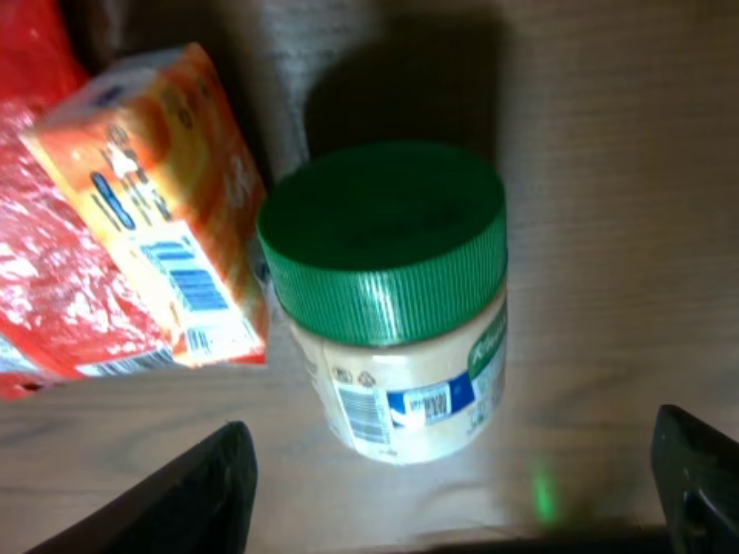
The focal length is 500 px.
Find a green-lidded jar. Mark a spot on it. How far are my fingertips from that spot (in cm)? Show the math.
Where the fingertips would meet: pixel (440, 458), depth ≈ 9.5 cm
Green-lidded jar: pixel (382, 220), depth ≈ 12.4 cm
Ahead = object depth - fingertip depth = 12.4 - 9.5 = 2.9 cm
Right of the fingertips ≈ -1.4 cm
Down from the fingertips ≈ -4.8 cm
Distance = √(ahead² + right² + down²) = √(2.9² + (-1.4)² + (-4.8)²) = 5.8 cm
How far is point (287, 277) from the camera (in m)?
0.119
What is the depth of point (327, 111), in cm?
15.1
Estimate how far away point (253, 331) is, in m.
0.140
